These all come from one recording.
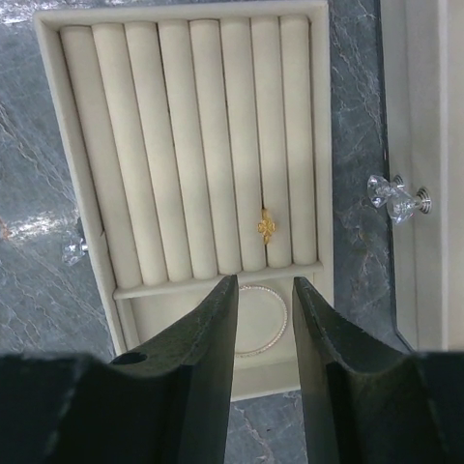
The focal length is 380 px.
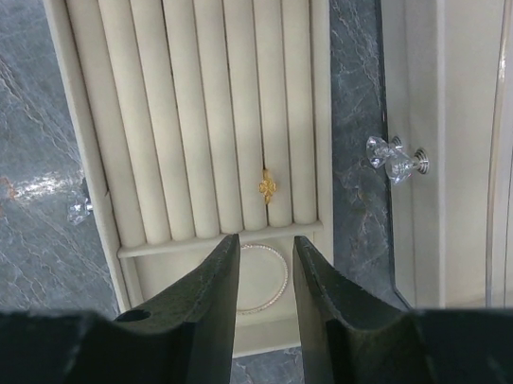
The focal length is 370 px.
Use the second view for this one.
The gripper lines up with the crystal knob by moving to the right.
